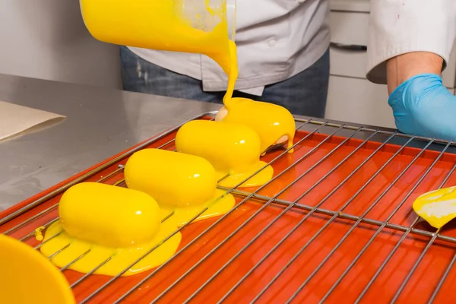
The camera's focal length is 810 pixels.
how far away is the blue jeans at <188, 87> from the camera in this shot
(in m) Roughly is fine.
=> Approx. 1.3 m
